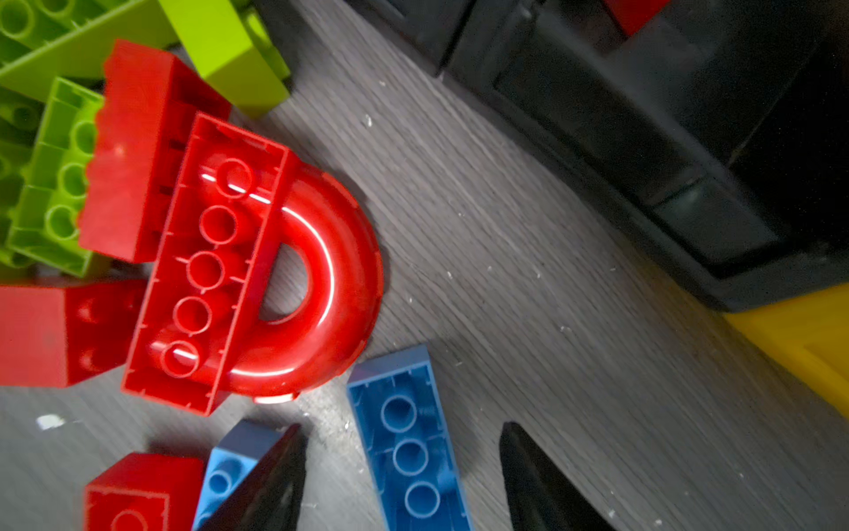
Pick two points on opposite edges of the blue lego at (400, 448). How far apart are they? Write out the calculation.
Real size ≈ 3.2 cm
Edge pixels: (367, 457), (449, 436)
Apparent size = √((449 − 367)² + (457 − 436)²) = 85 px
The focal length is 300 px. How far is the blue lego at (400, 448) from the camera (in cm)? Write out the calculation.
Depth = focal length × real size ÷ apparent size = 300 × 3.2 ÷ 85 = 11.3 cm
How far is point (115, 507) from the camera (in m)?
0.116
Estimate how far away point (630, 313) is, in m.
0.128
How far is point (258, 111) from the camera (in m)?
0.120
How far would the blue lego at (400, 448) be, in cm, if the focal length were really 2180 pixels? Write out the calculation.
Depth = focal length × real size ÷ apparent size = 2180 × 3.2 ÷ 85 = 82.1 cm
